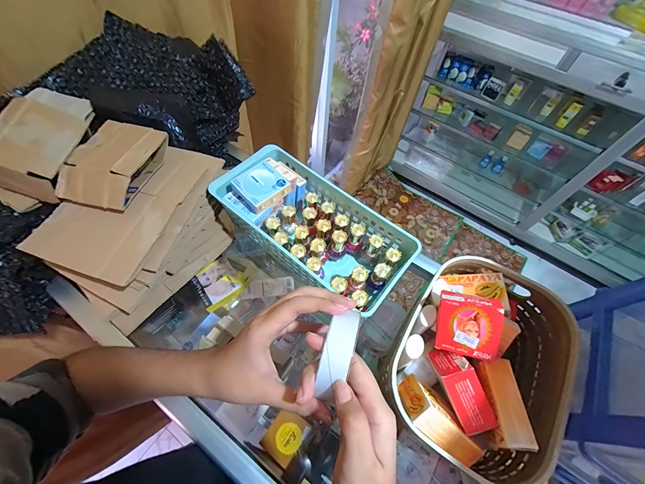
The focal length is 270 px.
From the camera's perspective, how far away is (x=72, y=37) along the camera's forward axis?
47.2cm

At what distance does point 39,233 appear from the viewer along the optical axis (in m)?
0.359

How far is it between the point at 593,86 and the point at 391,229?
125.3 centimetres

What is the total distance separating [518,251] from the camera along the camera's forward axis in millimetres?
1650

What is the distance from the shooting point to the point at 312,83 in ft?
2.526

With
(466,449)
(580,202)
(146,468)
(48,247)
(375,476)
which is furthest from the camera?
(580,202)

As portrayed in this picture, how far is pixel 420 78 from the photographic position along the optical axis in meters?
1.313

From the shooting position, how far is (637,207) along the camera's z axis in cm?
122.4

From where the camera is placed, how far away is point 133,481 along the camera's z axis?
225 millimetres

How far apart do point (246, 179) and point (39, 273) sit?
33.9 centimetres

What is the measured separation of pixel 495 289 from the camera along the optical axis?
1.075 ft

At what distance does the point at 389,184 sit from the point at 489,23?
88.9 cm

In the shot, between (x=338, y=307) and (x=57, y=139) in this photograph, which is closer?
(x=338, y=307)

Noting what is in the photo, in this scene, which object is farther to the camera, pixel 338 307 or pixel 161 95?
pixel 161 95

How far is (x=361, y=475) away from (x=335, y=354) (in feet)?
0.253

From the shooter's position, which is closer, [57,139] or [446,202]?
[57,139]

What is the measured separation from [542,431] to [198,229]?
0.479 meters

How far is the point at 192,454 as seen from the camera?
0.308 m

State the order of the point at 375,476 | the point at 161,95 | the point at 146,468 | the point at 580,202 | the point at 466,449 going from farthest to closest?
1. the point at 580,202
2. the point at 161,95
3. the point at 466,449
4. the point at 146,468
5. the point at 375,476

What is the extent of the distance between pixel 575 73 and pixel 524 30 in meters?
0.251

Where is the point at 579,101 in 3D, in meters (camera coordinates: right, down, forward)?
(1.069, -0.585, 1.130)

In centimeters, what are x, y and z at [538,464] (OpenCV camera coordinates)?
(19.7, 20.3, 24.7)

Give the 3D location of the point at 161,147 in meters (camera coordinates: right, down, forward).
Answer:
(-0.240, -0.141, 0.405)
